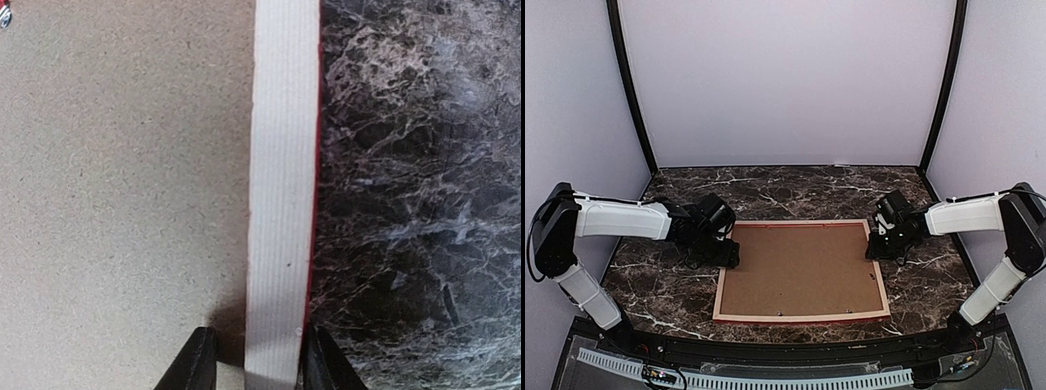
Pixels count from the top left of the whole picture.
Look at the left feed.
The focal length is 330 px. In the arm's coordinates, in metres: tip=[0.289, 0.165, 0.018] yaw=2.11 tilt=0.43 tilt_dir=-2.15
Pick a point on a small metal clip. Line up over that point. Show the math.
Small metal clip: at (2, 16)
Where the gripper would land: (261, 337)
Offset right in the image: about -0.127 m
Offset up in the image: about 0.126 m
Image right, in the arm's axes = (cos(yaw), sin(yaw)) = (cos(2.11), sin(2.11)) = (-0.513, 0.858)
Image up, in the arm's axes = (-sin(yaw), cos(yaw)) = (-0.858, -0.513)
Move = offset right * image right + offset up * image up = -0.127 * (-0.513, 0.858) + 0.126 * (-0.858, -0.513) = (-0.043, -0.174) m
Goal = tip + move = (0.289, 0.165) + (-0.043, -0.174) = (0.246, -0.009) m
Distance to move = sqrt((-0.043)^2 + (-0.174)^2) = 0.179 m
Lined up to begin with (within 0.02 m)? 0.179 >= 0.02, so no
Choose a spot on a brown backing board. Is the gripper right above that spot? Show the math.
Brown backing board: at (104, 182)
Where the gripper would land: (261, 337)
Offset right in the image: about -0.056 m
Offset up in the image: about 0.048 m
Image right, in the arm's axes = (cos(yaw), sin(yaw)) = (cos(2.11), sin(2.11)) = (-0.513, 0.858)
Image up, in the arm's axes = (-sin(yaw), cos(yaw)) = (-0.858, -0.513)
Move = offset right * image right + offset up * image up = -0.056 * (-0.513, 0.858) + 0.048 * (-0.858, -0.513) = (-0.012, -0.073) m
Goal = tip + move = (0.289, 0.165) + (-0.012, -0.073) = (0.277, 0.092) m
Distance to move = sqrt((-0.012)^2 + (-0.073)^2) = 0.074 m
Lined up (within 0.02 m)? 0.074 >= 0.02, so no
